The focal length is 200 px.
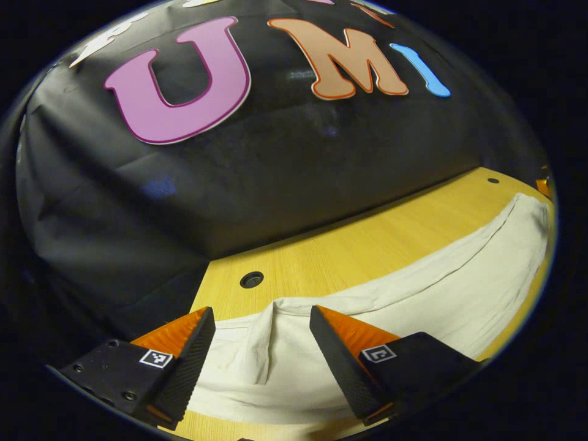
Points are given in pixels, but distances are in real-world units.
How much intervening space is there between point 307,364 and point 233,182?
378 mm

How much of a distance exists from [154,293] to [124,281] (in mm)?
98

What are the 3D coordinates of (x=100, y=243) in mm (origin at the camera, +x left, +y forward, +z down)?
(471, 303, 64)

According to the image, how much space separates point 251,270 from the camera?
1.376 ft

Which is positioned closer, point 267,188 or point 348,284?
point 348,284

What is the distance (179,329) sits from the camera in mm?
86

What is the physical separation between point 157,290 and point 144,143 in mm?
435

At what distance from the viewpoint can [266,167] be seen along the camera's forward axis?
0.381 m

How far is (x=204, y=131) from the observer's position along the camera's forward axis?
0.309 m

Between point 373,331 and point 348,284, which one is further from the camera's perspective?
point 348,284

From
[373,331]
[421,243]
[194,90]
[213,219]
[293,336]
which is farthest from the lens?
[213,219]

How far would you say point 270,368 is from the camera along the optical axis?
17.2 cm

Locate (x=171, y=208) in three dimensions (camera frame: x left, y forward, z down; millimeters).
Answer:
(264, 364, -31)

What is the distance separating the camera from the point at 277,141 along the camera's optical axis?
0.357 meters

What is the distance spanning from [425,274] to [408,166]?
35.3cm

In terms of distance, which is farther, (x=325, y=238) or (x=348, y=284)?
(x=325, y=238)

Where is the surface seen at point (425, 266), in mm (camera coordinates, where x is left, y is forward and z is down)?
(-213, 253, 79)

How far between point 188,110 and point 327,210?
39.7 cm

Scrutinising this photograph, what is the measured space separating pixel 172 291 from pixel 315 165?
0.525 m

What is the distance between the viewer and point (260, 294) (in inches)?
13.25

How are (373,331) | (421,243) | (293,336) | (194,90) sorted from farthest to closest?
(421,243), (194,90), (293,336), (373,331)

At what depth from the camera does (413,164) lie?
45.6 cm

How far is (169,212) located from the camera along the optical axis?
36.6 cm
